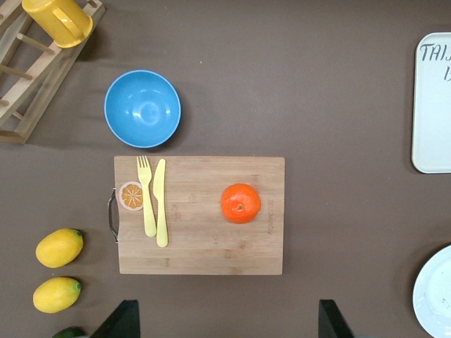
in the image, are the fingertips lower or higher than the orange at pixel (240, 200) The fingertips are lower in the image.
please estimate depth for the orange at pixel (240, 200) Estimated at 54.1 cm.
